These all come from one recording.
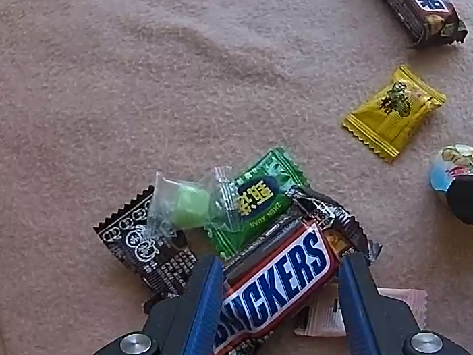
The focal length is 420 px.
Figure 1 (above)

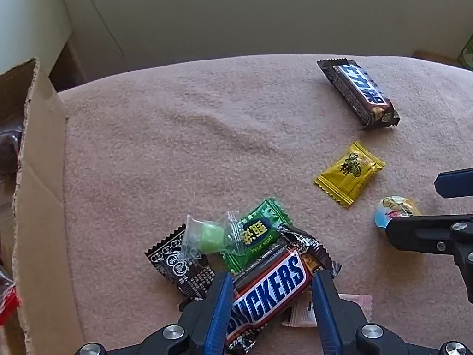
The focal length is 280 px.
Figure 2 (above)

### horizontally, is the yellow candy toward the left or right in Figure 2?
right

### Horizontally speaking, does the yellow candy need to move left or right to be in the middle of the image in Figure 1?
left

